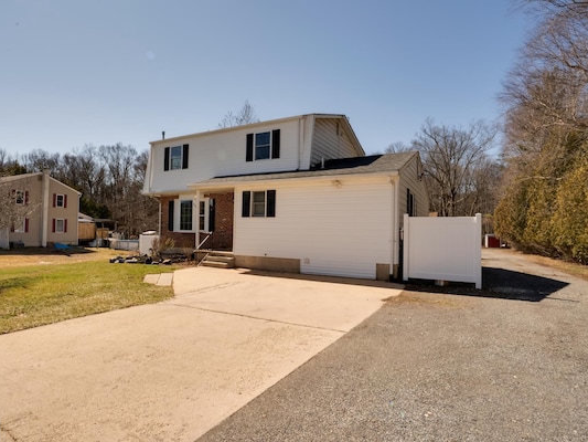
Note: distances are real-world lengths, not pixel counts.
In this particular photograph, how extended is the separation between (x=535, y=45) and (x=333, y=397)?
17.2 meters

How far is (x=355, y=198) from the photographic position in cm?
1076

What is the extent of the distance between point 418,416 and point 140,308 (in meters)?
5.24

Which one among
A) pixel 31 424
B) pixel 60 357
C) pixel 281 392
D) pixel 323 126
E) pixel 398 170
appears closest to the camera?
pixel 31 424

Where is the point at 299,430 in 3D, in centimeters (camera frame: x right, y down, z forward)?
(4, 152, 256)

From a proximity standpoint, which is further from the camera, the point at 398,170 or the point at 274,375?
the point at 398,170

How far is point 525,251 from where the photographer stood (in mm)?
24119

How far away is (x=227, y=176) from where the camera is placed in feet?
50.3

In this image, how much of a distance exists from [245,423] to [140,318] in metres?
3.72

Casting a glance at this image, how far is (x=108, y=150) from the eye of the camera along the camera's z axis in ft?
165

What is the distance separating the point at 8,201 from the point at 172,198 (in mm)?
6588

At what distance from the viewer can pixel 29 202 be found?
90.0 feet

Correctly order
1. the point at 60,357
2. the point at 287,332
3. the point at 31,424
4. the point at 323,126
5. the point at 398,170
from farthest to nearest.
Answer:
the point at 323,126, the point at 398,170, the point at 287,332, the point at 60,357, the point at 31,424

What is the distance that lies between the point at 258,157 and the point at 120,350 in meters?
11.4

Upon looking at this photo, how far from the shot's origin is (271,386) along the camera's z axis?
130 inches

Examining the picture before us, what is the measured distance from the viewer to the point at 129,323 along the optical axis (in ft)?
17.6

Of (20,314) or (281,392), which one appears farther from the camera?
(20,314)

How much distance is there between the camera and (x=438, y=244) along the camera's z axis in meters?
9.58

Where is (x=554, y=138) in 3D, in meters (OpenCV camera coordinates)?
(12.92, -4.10, 18.01)

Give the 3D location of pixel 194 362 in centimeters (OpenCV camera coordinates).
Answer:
(-110, 156, 383)

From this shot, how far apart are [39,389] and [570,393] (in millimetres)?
4818

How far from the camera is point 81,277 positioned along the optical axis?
10.1m
